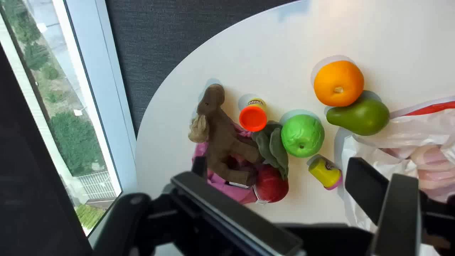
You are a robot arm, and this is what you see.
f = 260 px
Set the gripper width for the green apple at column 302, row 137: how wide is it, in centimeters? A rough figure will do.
8 cm.
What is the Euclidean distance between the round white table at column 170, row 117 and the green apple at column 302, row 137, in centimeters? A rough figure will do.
30 cm.
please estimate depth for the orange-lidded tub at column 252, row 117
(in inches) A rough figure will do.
19 in.
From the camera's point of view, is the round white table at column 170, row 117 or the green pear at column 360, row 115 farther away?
The round white table.
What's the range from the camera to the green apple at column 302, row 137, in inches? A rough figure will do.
18 in.
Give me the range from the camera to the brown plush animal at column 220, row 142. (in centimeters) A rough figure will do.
51 cm.
